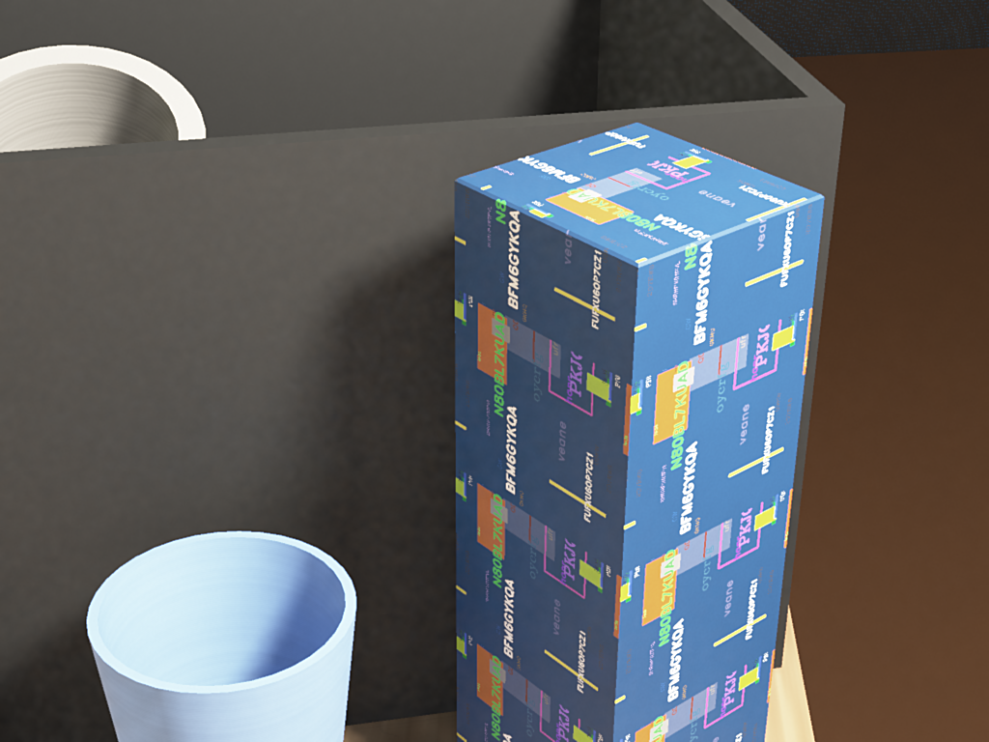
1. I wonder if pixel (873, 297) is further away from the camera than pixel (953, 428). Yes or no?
Yes.
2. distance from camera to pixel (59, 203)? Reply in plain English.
48.4 cm or so.
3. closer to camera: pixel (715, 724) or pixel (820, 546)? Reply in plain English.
pixel (715, 724)
